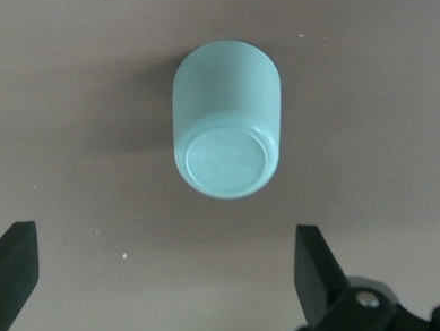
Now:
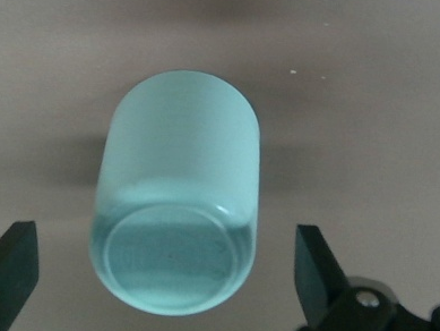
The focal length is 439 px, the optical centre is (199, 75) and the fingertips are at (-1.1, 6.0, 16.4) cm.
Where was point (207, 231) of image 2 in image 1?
[248, 143]
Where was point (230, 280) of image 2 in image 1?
[264, 173]
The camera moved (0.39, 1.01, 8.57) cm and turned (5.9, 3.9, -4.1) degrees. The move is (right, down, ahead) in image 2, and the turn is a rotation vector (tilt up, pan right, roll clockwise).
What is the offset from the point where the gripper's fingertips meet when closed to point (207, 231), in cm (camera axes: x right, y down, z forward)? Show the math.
Same point in image 1: (248, 143)
Lens distortion: small
With the camera's turn undone = (248, 143) rotated by (-5.9, -3.9, 4.1) degrees = (212, 192)
Parallax in y = 192 - 231 = -39 px
Pixels from centre = 192 - 75 = 117 px
Depth = (focal length * move down - pixels from centre * move ahead) / parallax = (439 * 1.01 - 117 * 8.57) / (-39) = (443.39 - 1002.69) / (-39) = -559.3 / (-39) = 14.3 cm
Right of the camera = (x - centre x) * depth / focal length = (207 - 199) * 14.3 / 439 = 0.3 cm
Down from the camera = (y - centre y) * depth / focal length = (231 - 75) * 14.3 / 439 = 5.1 cm
Offset = (right, down, depth) - fingertips = (0.3, 5.1, 14.3) - (-1.1, 6.0, 16.4) = (1.4, -0.9, -2.1) cm
Would the fingertips close on that exact spot? maybe
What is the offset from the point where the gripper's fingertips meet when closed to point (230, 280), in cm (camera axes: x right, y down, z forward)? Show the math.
Same point in image 1: (264, 173)
Lens distortion: small
With the camera's turn undone = (264, 173) rotated by (-5.9, -3.9, 4.1) degrees = (226, 224)
Parallax in y = 224 - 280 = -56 px
Pixels from centre = 224 - 75 = 149 px
Depth = (focal length * move down - pixels from centre * move ahead) / parallax = (439 * 1.01 - 149 * 8.57) / (-56) = (443.39 - 1276.93) / (-56) = -833.54 / (-56) = 14.9 cm
Right of the camera = (x - centre x) * depth / focal length = (230 - 199) * 14.9 / 439 = 1.1 cm
Down from the camera = (y - centre y) * depth / focal length = (280 - 75) * 14.9 / 439 = 7.0 cm
Offset = (right, down, depth) - fingertips = (1.1, 7.0, 14.9) - (-1.1, 6.0, 16.4) = (2.2, 1.0, -1.5) cm
Would the fingertips close on that exact spot? maybe
